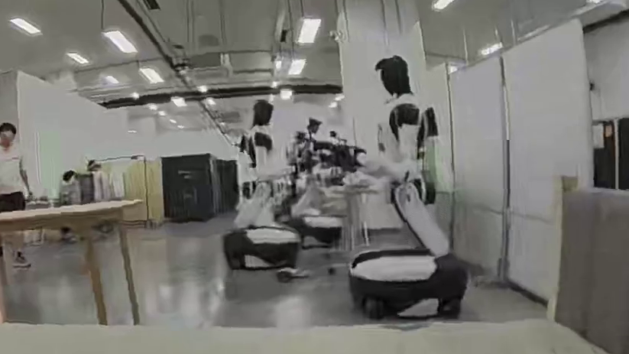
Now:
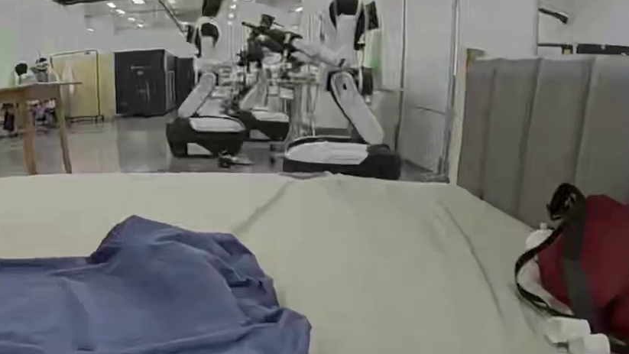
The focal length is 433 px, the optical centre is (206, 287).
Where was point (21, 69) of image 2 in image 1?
[69, 176]
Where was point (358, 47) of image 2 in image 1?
[419, 155]
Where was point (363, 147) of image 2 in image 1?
[430, 260]
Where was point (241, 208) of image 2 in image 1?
out of view
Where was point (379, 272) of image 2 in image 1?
out of view
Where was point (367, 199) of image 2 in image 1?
out of view
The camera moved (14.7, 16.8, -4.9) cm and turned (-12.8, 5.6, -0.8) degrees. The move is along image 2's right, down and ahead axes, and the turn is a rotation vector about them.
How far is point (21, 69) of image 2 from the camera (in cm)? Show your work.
In image 1: (69, 176)
Lens distortion: too large to triangulate
Depth by eye ≈ 596.6 cm
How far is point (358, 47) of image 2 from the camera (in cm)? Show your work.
In image 1: (419, 155)
Lens distortion: too large to triangulate
Depth by eye ≈ 213.9 cm
